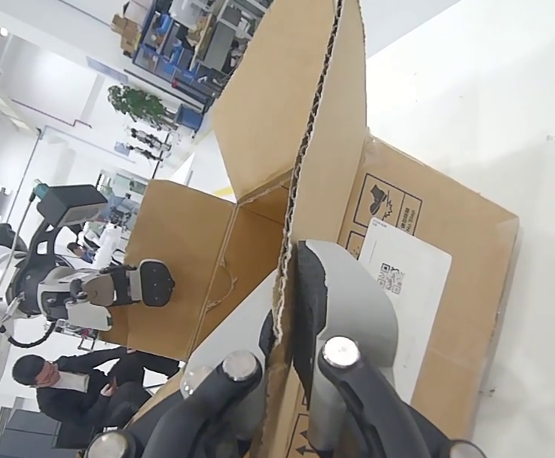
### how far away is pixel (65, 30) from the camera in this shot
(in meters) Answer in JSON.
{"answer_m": 4.850}

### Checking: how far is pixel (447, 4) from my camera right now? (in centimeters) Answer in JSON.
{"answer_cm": 155.5}

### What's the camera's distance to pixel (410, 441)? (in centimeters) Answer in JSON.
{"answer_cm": 6.2}

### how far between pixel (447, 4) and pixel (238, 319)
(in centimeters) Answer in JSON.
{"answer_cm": 190.1}

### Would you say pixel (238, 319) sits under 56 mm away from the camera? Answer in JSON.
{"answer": false}

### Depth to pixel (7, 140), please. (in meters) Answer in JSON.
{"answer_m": 6.279}

